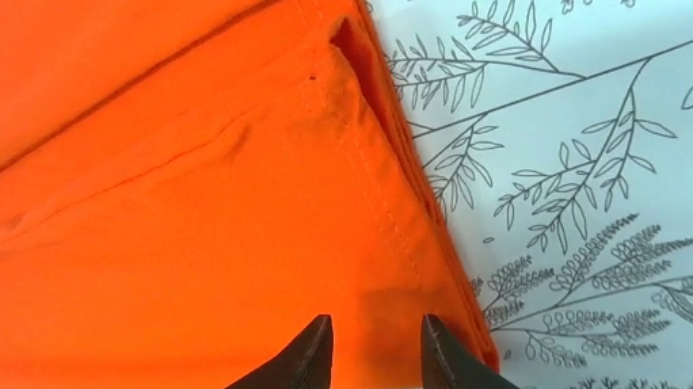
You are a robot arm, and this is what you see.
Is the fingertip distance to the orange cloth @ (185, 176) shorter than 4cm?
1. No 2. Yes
1.

